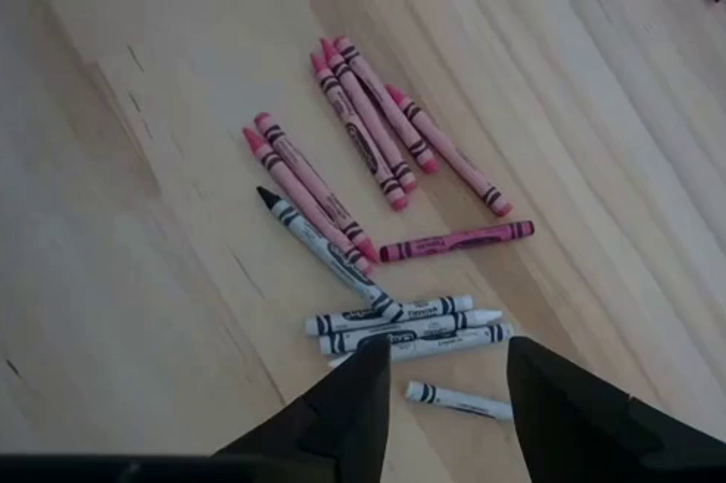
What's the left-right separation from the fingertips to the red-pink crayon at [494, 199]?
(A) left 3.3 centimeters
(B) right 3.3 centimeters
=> B
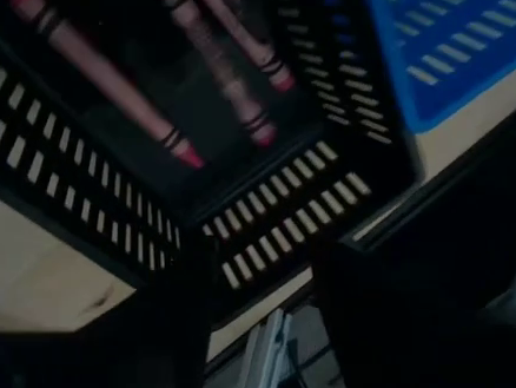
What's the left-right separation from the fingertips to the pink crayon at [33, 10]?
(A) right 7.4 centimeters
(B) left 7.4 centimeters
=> B
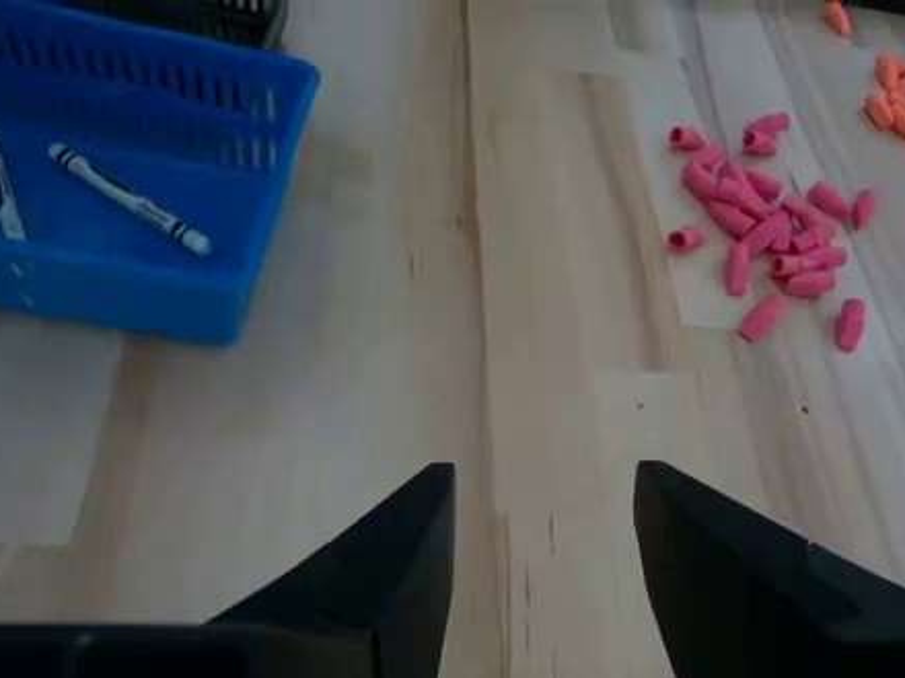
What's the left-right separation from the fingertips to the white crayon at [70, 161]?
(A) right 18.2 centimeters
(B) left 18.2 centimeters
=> B
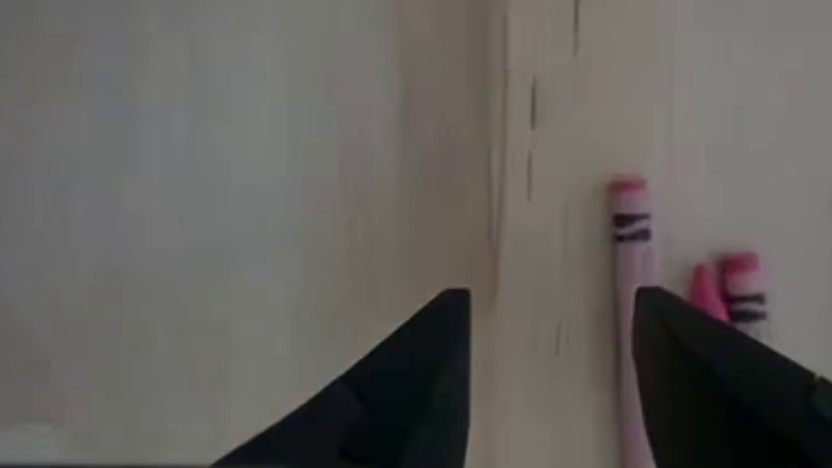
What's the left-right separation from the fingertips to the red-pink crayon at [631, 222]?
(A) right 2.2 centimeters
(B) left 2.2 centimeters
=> A
